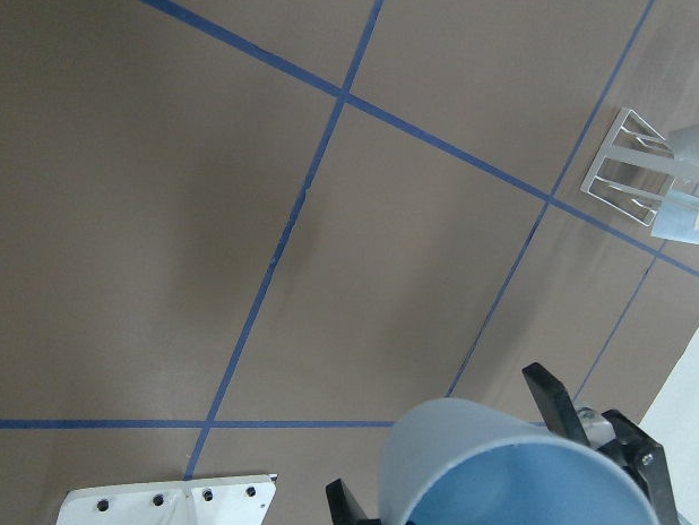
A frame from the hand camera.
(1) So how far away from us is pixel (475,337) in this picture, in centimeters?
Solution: 81.2
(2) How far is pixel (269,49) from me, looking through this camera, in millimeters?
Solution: 471
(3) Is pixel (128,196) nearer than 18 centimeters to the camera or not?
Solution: No.
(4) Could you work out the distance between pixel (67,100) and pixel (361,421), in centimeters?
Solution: 54.4
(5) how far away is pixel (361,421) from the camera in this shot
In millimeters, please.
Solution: 748
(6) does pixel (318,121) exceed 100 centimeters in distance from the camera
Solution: No.
